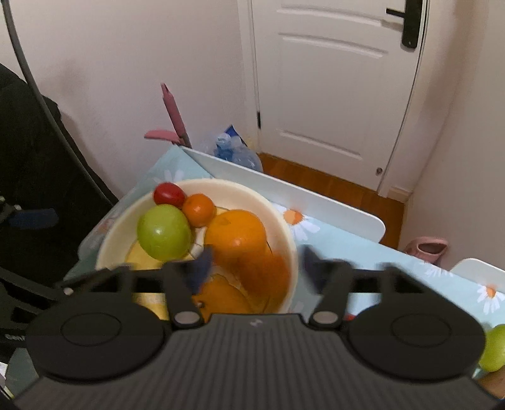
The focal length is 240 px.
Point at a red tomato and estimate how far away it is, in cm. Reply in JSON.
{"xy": [169, 193], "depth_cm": 23.9}
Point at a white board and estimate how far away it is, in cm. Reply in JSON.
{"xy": [284, 190], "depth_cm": 25.7}
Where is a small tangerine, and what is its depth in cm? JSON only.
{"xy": [199, 209], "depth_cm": 24.4}
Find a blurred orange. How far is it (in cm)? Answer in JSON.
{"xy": [269, 274], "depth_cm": 18.5}
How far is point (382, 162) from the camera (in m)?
1.107
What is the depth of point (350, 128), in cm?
108.0
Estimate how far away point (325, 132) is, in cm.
118.0
